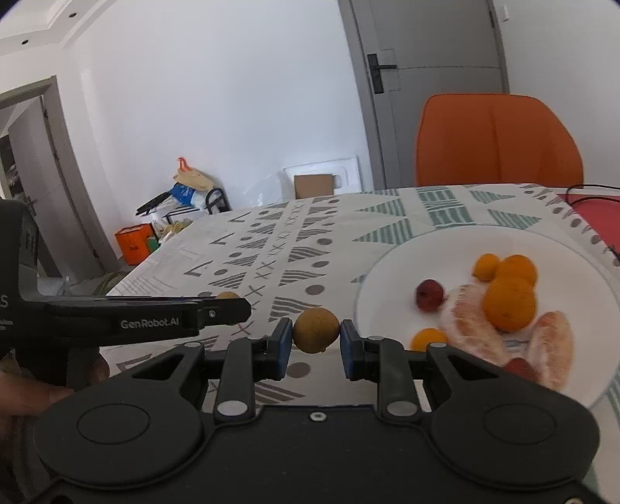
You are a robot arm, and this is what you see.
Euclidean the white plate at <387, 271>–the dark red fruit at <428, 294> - 4 centimetres
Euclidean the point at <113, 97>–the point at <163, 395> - 258 centimetres
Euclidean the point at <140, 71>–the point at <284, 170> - 139 centimetres
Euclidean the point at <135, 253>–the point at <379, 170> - 214 centimetres
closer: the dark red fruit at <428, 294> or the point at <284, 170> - the dark red fruit at <428, 294>
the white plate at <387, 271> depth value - 23 centimetres
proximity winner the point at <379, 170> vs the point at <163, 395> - the point at <163, 395>
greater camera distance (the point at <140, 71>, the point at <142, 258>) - the point at <142, 258>
